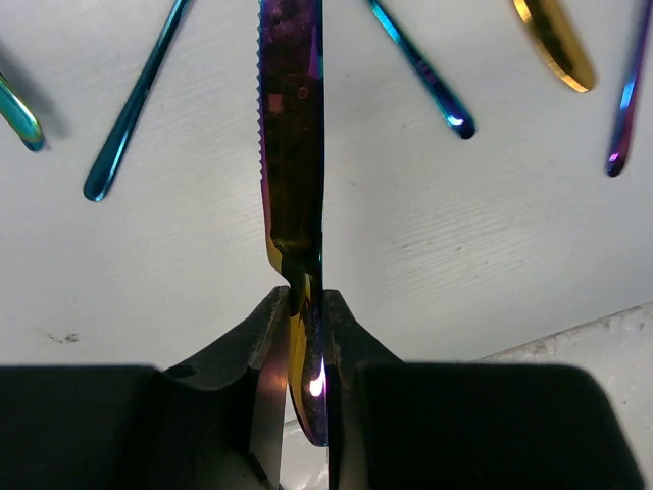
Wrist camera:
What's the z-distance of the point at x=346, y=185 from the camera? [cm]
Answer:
Approximately 21.7 cm
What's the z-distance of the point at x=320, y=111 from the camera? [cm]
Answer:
Approximately 11.5 cm
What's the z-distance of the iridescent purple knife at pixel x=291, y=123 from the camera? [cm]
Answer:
Approximately 11.4 cm
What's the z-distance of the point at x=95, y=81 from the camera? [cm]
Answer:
Approximately 17.4 cm
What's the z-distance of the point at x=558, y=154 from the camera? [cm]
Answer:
Approximately 22.6 cm
